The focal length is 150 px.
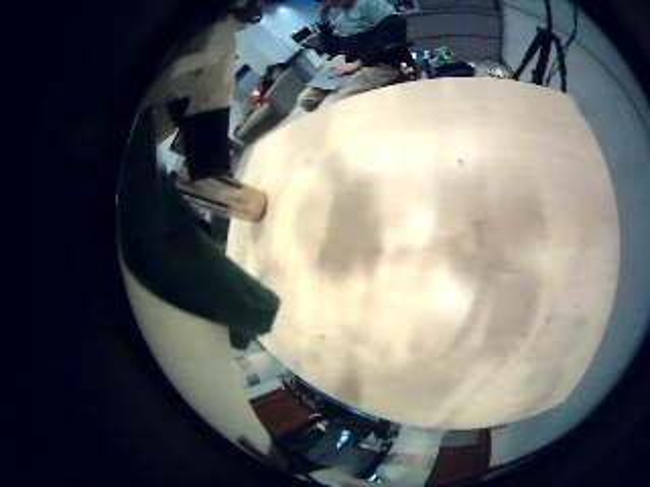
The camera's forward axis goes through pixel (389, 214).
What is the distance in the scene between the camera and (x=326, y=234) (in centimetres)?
27.1

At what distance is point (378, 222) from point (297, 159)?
31.8 cm

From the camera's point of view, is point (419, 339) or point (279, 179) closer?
point (419, 339)

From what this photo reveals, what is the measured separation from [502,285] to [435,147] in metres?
0.236

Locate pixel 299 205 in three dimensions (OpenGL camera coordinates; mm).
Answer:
(-207, 19, -316)

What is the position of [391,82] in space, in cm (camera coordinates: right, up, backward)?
(0.5, 75.2, -69.1)

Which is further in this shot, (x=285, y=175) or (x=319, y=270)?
(x=285, y=175)

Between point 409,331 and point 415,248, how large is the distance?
0.407 ft

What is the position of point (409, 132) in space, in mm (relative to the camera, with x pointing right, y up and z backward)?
(36, 155, -266)

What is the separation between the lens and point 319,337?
0.729 ft

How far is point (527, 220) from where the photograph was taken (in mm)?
169

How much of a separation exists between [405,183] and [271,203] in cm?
38.4

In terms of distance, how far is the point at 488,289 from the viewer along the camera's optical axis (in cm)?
16.7

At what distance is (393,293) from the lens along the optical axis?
0.680ft

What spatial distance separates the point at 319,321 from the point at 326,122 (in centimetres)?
48.3

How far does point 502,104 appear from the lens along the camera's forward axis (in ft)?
0.707

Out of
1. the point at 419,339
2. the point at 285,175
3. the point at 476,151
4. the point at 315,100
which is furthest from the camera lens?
the point at 315,100

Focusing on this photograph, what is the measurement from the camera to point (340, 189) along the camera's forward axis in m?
0.285

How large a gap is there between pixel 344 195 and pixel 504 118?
340mm

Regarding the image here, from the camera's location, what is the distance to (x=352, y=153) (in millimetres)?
300

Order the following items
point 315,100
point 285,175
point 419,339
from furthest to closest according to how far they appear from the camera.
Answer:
point 315,100 → point 285,175 → point 419,339

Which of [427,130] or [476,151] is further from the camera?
[427,130]

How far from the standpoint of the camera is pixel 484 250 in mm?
182
